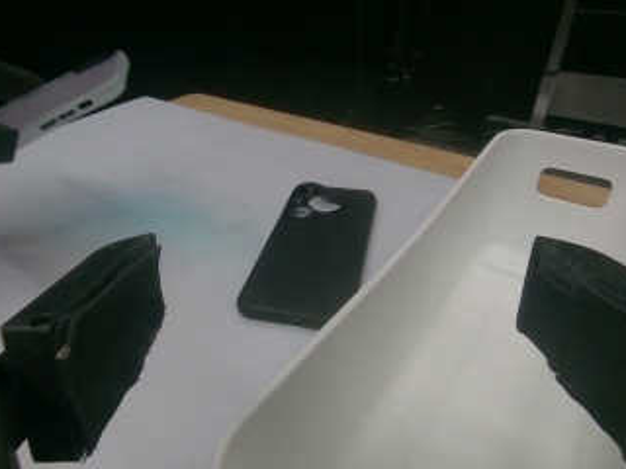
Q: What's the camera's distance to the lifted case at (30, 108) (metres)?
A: About 0.267 metres
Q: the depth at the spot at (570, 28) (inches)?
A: About 53.5 inches
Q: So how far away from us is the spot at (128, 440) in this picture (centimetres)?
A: About 21.3 centimetres
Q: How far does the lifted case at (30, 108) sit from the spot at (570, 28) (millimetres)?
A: About 1582 millimetres
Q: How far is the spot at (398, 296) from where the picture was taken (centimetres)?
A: About 19.3 centimetres
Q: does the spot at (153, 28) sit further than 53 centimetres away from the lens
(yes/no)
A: Yes
